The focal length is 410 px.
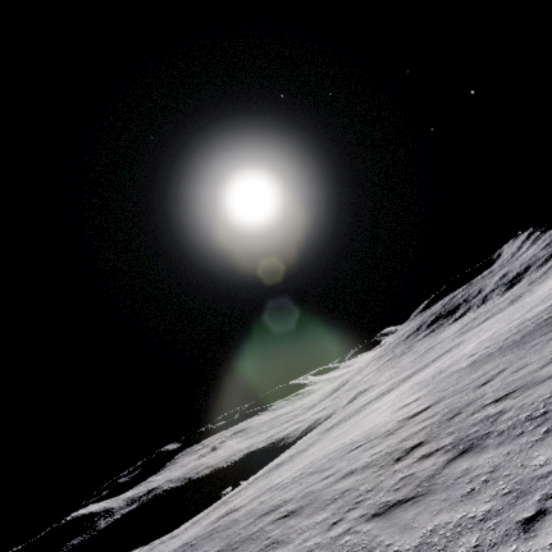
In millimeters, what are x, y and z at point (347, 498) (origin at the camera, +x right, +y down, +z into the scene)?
(1504, 4682, 8389)

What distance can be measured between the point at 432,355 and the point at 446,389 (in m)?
58.4

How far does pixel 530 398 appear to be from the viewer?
782 cm

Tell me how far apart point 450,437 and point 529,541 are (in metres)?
4.71

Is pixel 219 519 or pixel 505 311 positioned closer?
pixel 219 519

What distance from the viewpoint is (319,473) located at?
12.5 meters

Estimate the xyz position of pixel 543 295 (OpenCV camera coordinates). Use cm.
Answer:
(1694, 132, 2589)

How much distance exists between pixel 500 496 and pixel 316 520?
4327 mm

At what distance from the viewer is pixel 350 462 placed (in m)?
11.4

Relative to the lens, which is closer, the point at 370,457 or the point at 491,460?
the point at 491,460

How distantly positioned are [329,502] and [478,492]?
428cm

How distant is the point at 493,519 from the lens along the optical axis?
4.63 metres

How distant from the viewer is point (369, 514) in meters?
6.90

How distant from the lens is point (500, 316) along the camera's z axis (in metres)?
59.0

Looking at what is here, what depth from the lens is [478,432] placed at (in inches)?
304

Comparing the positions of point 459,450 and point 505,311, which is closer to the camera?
point 459,450

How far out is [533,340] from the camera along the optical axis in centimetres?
1304

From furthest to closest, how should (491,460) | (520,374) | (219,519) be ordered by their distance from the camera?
1. (219,519)
2. (520,374)
3. (491,460)

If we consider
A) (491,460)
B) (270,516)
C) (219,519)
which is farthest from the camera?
(219,519)

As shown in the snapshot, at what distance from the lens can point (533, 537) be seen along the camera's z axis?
3.93 meters

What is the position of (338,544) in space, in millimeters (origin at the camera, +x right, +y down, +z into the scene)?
(1008, 4322, 6397)

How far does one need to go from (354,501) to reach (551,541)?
15.9 ft

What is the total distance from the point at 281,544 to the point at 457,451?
155 inches
